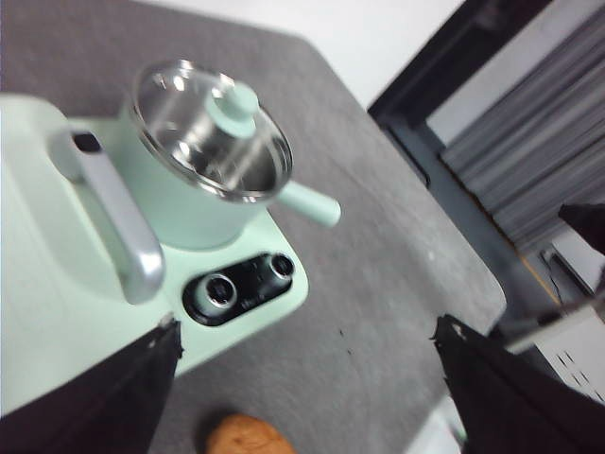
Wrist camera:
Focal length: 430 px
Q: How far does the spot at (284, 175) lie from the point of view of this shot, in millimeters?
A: The spot at (284, 175) sits about 422 millimeters away.
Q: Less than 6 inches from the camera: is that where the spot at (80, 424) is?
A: Yes.
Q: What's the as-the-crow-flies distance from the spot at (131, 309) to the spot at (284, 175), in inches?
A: It comes to 7.4 inches.
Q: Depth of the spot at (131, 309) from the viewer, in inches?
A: Close to 12.0 inches.
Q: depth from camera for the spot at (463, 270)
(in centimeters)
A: That's 85.4 centimeters.
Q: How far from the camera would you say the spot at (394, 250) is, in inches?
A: It's about 29.1 inches away.
